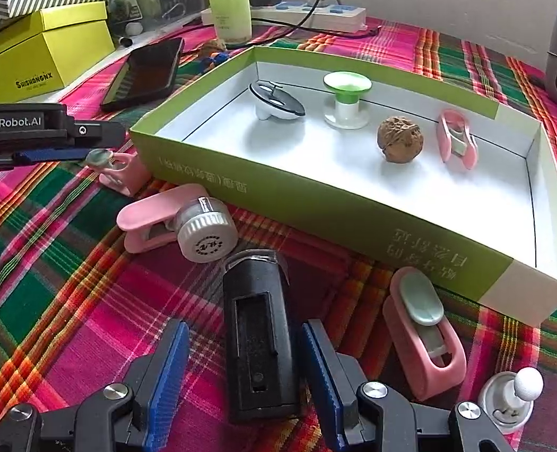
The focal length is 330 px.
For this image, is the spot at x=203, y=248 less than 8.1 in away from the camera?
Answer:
Yes.
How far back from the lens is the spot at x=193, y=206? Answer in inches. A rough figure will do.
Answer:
About 6 in.
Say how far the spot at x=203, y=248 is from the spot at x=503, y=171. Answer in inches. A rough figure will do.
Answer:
About 8 in.
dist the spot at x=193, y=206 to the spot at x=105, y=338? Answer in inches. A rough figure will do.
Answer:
About 3 in.
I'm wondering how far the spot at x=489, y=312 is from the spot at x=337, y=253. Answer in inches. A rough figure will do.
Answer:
About 3 in.
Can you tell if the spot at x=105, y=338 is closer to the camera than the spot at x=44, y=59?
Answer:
Yes.
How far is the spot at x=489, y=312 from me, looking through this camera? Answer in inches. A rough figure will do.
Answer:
About 5 in.
